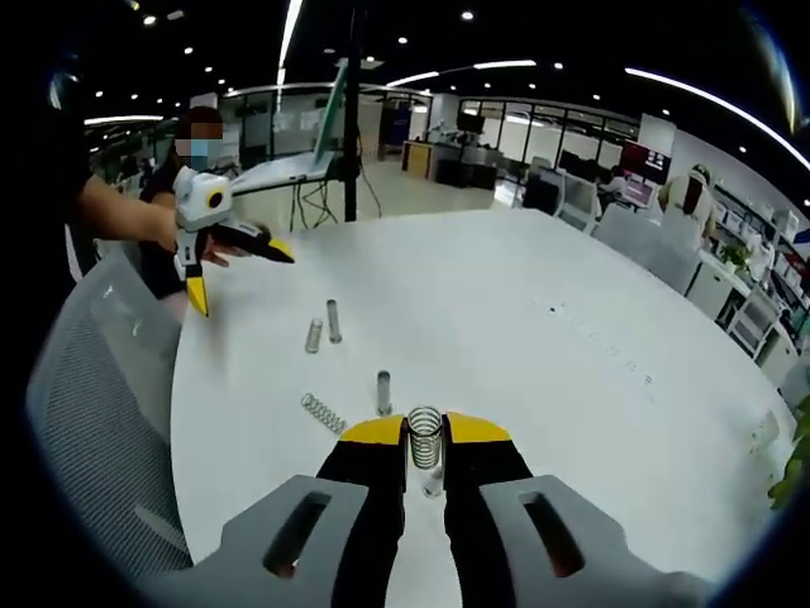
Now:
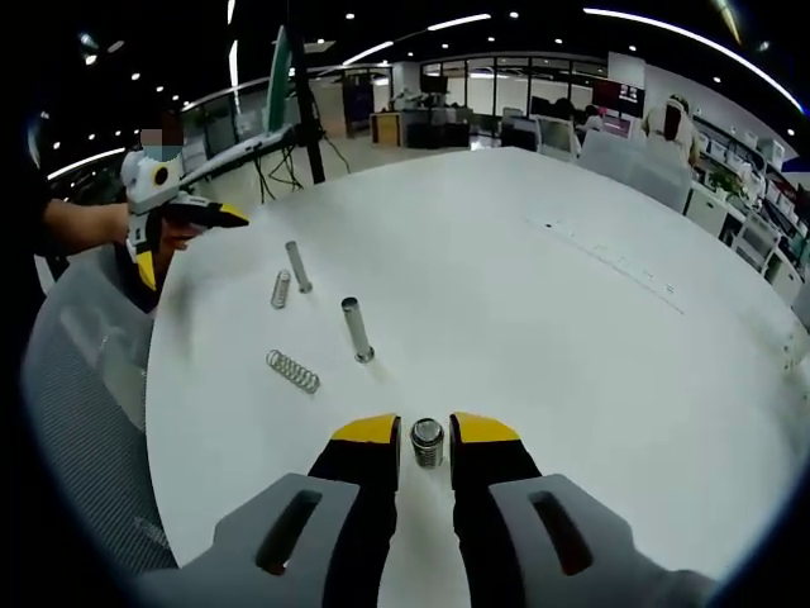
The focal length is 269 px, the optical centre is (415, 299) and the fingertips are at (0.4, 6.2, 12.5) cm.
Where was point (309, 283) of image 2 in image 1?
[340, 335]
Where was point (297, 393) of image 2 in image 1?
[325, 432]
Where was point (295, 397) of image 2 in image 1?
[323, 435]
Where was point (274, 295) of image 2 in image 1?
[308, 340]
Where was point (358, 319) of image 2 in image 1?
[387, 389]
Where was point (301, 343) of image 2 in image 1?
[330, 389]
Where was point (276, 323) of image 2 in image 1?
[308, 366]
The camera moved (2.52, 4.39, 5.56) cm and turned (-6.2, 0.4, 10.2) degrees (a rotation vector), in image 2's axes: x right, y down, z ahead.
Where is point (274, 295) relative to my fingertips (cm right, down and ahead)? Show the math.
Same point in image 1: (308, 340)
Lens distortion: too large to triangulate
Depth ≈ 26.5 cm
Right of the camera ≈ -15.4 cm
Down from the camera ≈ -0.5 cm
From the fingertips = (right, down, depth) − fingertips = (-15.4, -0.5, 26.5) − (0.4, 6.2, 12.5) = (-15.8, -6.7, 14.0) cm
Would the fingertips close on that exact spot? no
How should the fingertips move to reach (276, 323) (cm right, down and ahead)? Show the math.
Same point in image 1: (308, 366)
Lens distortion: too large to triangulate
Depth ≈ 24.5 cm
Right of the camera ≈ -14.0 cm
Down from the camera ≈ 2.4 cm
From the fingertips = (right, down, depth) − fingertips = (-14.0, 2.4, 24.5) − (0.4, 6.2, 12.5) = (-14.4, -3.8, 12.0) cm
Would the fingertips close on that exact spot? no
